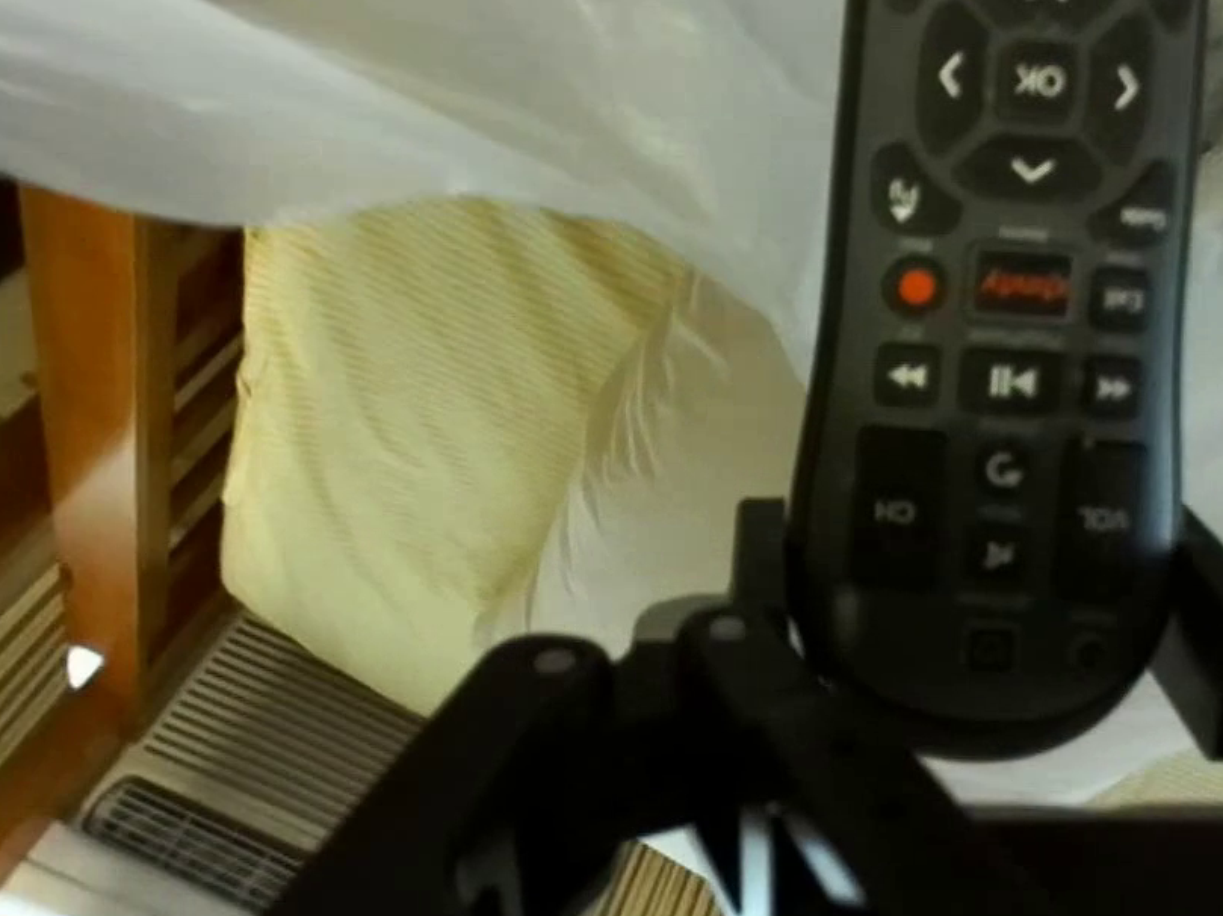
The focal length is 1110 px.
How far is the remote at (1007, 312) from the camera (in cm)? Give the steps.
Physical span ≈ 4.4 cm
Opposite edges: (822, 303), (1181, 322)
Apparent span = sqrt((1181 - 822)^2 + (322 - 303)^2) = 360 px
Distance from the camera = focal length * physical span / apparent span = 1110 * 4.4 / 360 = 13.6 cm
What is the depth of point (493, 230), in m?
0.641
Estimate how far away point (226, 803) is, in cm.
102.9
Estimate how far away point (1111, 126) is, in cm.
13.5
